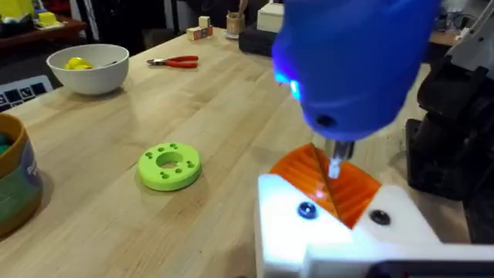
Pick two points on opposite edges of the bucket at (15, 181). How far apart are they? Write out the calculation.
Real size: about 12.1 cm
Opposite edges: (21, 122), (21, 225)
Apparent size = 225 - 122 = 103 px
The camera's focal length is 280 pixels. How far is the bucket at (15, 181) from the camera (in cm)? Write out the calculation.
Distance from the camera = focal length * real size / apparent size = 280 * 12.1 / 103 = 32.9 cm
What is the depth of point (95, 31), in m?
2.610
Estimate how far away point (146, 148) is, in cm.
45.7
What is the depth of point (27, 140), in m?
0.322
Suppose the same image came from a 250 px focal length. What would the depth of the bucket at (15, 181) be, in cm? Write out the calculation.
Distance from the camera = focal length * real size / apparent size = 250 * 12.1 / 103 = 29.4 cm
